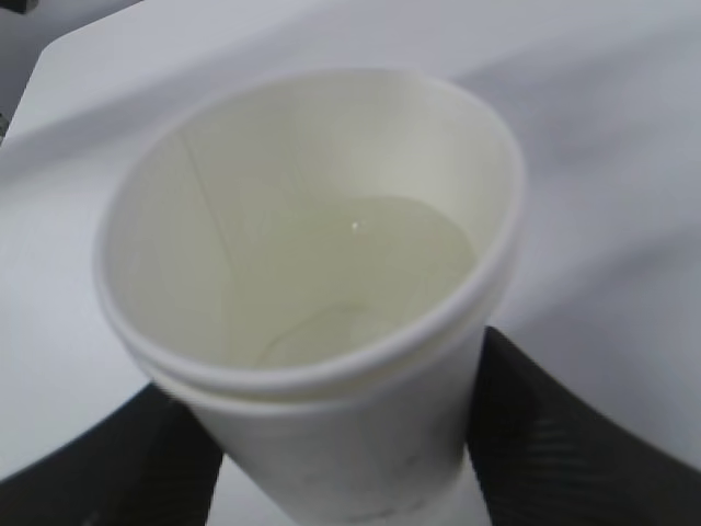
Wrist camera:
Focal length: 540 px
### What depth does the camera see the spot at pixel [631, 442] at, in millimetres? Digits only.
75

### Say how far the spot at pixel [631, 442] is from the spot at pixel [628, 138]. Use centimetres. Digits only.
20.3

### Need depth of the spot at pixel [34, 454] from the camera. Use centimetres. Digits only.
22.4

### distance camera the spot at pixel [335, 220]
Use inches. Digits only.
5.2

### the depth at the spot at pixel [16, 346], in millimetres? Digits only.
273

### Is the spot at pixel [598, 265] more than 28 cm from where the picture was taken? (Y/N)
N

